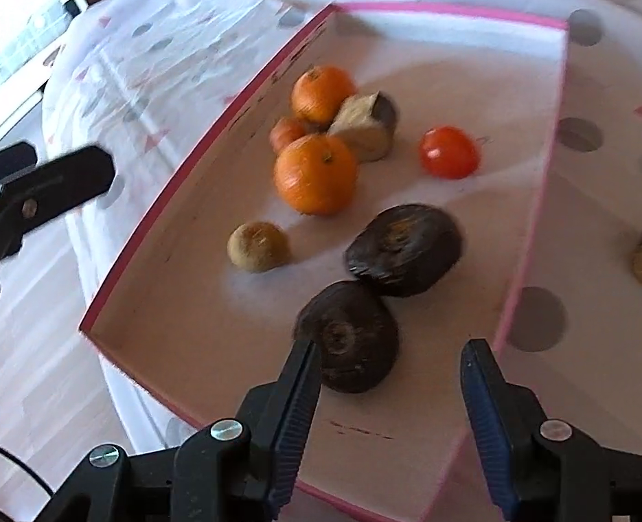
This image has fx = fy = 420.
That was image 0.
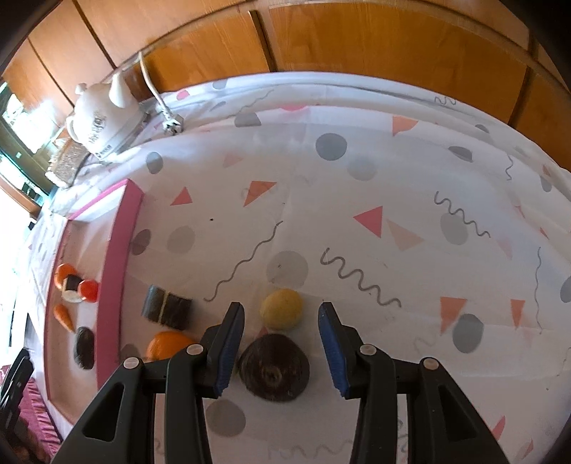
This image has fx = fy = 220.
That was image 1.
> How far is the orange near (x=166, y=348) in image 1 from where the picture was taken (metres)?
The orange near (x=166, y=348) in image 1 is at a depth of 0.119 m.
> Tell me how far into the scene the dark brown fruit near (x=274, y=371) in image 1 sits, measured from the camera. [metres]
Relative to the camera, the dark brown fruit near (x=274, y=371) in image 1 sits at a depth of 0.114 m.
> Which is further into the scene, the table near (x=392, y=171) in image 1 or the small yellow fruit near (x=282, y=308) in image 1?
Measured from the camera, the farther of the table near (x=392, y=171) in image 1 and the small yellow fruit near (x=282, y=308) in image 1 is the table.
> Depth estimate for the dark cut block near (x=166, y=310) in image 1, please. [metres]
In camera coordinates, the dark cut block near (x=166, y=310) in image 1 has a depth of 0.132 m.
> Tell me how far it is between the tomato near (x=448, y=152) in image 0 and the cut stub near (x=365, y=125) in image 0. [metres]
The direct distance between the tomato near (x=448, y=152) in image 0 and the cut stub near (x=365, y=125) in image 0 works out to 0.046 m.
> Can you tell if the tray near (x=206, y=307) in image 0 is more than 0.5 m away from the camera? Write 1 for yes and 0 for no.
0
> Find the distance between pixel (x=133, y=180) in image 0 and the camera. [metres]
The distance from the camera to pixel (x=133, y=180) in image 0 is 0.295 m.
